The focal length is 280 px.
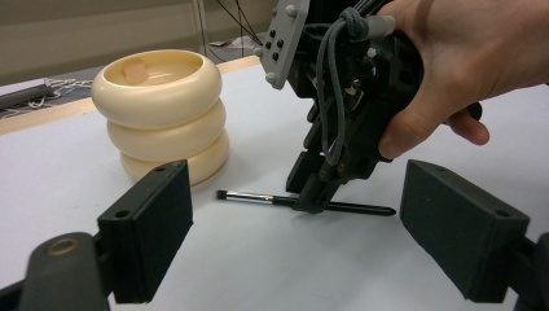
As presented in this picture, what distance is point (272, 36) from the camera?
0.164m

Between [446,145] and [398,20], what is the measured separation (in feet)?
0.659

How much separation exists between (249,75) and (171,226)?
1.352 feet

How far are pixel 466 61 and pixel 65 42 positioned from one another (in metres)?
1.605

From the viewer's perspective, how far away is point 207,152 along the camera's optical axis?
0.250 metres

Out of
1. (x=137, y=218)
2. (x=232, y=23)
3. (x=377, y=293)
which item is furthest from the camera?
(x=232, y=23)

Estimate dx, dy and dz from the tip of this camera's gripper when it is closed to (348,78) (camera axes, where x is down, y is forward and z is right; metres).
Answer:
(-0.051, 0.045, 0.033)

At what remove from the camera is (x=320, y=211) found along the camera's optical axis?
222 mm

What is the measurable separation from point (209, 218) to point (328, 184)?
0.102 metres

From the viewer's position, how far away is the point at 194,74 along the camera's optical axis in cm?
21.8

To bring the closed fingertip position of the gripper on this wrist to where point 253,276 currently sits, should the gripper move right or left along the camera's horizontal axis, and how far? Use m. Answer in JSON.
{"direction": "left", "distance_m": 0.024}

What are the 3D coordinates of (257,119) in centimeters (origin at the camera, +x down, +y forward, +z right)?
(-4.6, 35.6, -2.2)

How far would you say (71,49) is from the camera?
129.5 centimetres

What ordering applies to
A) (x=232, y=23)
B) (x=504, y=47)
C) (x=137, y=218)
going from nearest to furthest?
(x=137, y=218), (x=504, y=47), (x=232, y=23)

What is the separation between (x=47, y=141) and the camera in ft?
1.041

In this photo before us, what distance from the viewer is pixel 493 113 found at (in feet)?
1.220

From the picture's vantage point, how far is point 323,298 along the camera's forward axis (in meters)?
0.182

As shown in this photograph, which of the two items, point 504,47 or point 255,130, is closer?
point 504,47

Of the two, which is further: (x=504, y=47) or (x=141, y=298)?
(x=504, y=47)

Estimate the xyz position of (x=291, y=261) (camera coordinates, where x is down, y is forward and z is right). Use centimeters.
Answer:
(7.6, 20.3, 1.3)

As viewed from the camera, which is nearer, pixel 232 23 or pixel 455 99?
pixel 455 99

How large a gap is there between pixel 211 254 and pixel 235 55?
2.248 meters

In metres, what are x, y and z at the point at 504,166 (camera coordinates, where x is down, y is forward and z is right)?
(0.011, 0.289, 0.239)

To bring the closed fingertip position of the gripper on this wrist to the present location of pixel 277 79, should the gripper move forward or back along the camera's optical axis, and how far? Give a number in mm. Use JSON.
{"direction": "forward", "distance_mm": 46}

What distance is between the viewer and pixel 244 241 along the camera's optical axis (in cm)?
21.5

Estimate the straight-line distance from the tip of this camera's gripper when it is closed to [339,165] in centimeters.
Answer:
7.3
